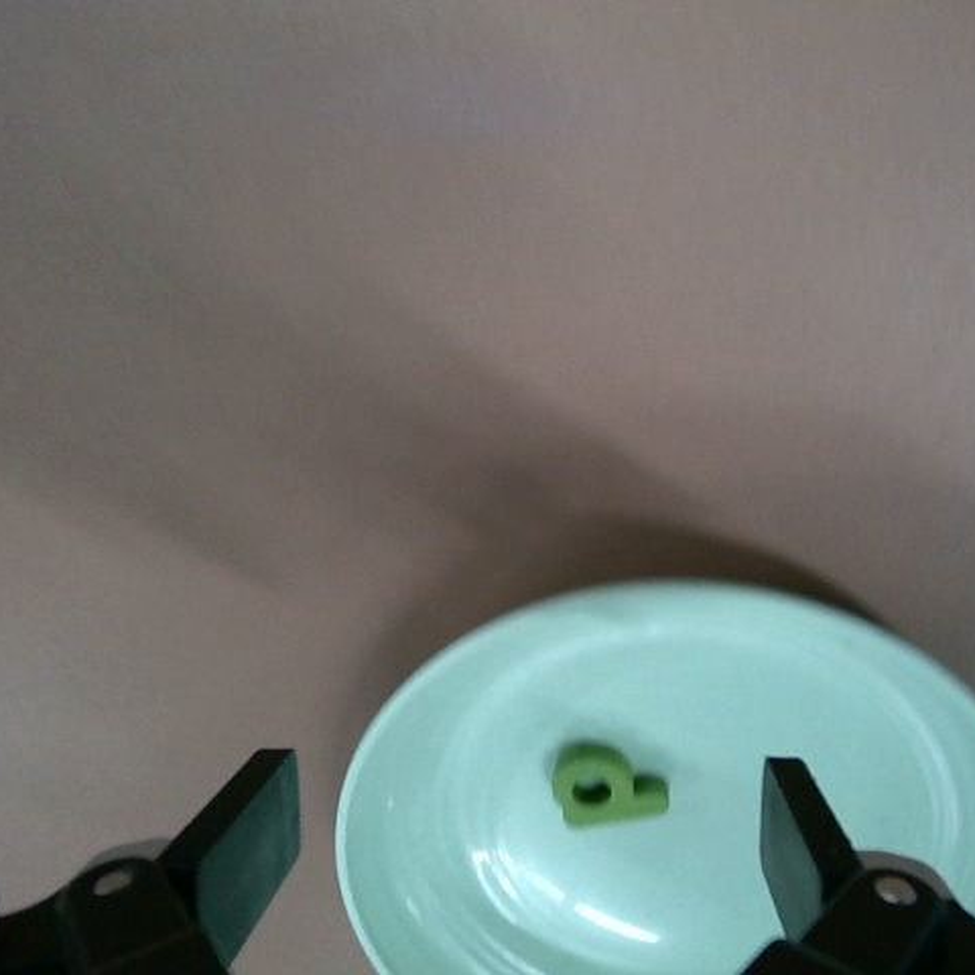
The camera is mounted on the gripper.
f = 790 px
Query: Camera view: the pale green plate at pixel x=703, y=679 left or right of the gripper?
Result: Right.
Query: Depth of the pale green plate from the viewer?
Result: 8.5 in.
